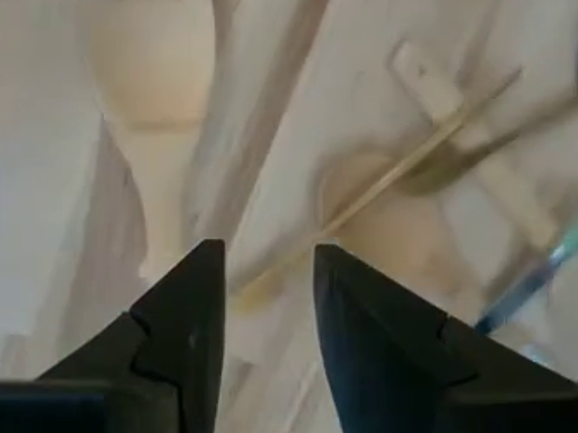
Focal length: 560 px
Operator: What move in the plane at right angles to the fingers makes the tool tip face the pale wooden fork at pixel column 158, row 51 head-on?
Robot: left: 39 mm, up: 22 mm
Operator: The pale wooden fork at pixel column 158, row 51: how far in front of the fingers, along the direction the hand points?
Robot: 174 mm
